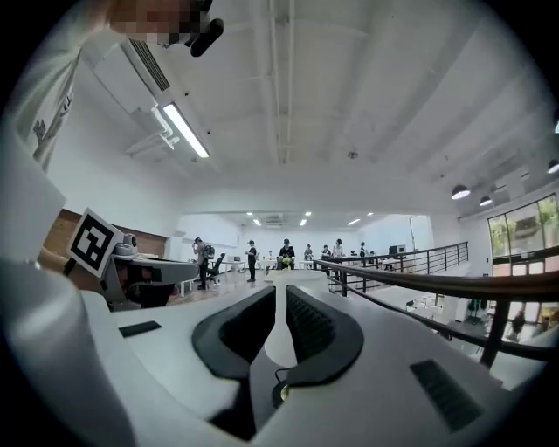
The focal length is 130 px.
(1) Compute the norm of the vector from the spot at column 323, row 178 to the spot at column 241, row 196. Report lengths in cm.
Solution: 227 cm
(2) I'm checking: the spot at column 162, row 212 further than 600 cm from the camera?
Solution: Nope
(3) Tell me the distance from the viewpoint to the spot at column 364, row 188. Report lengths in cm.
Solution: 335 cm
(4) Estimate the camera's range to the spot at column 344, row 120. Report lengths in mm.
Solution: 2149 mm
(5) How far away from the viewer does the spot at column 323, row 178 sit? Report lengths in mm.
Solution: 3407 mm
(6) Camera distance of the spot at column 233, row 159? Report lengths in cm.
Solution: 328 cm
